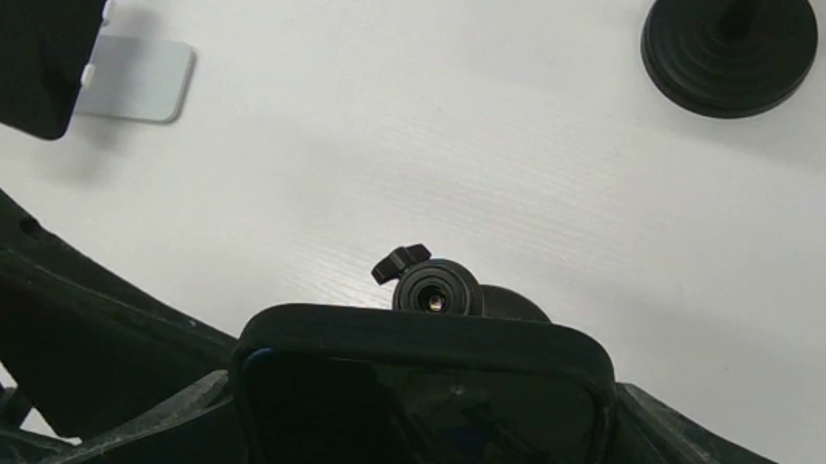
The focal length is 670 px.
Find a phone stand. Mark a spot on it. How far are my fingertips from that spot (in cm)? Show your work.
Where the fingertips would meet: at (422, 394), depth: about 14.9 cm
Phone stand: at (727, 45), depth: about 43.7 cm
Forward = object depth - fingertip depth = 43.7 - 14.9 = 28.8 cm
Right of the fingertips: about 19.6 cm
Down from the fingertips: about -19.4 cm
Distance = sqrt(forward^2 + right^2 + down^2) = sqrt(28.8^2 + 19.6^2 + (-19.4)^2) = 39.9 cm
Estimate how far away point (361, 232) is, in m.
0.46
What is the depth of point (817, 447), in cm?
39.3
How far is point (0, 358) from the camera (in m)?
0.18
